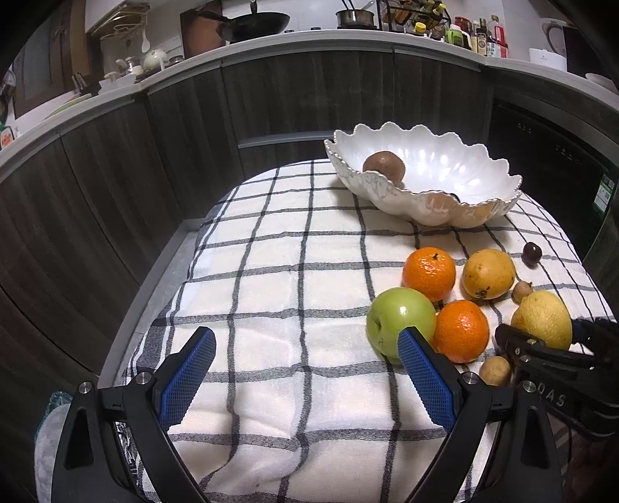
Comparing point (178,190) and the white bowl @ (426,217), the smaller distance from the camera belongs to the white bowl @ (426,217).
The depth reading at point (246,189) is 14.3 inches.
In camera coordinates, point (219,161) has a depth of 34.2 inches.
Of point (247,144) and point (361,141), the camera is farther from point (247,144).
